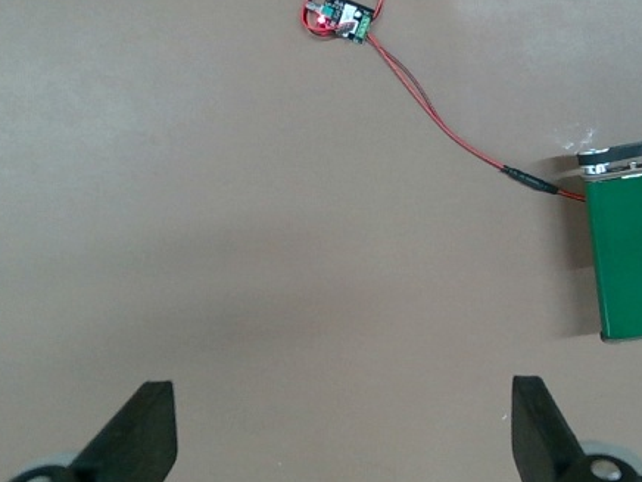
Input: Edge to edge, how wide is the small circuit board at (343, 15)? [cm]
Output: Something like 3.5 centimeters.
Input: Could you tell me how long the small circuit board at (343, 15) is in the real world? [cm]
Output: Maybe 5.3 centimeters.
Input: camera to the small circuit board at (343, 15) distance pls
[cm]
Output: Approximately 55.2 centimeters.
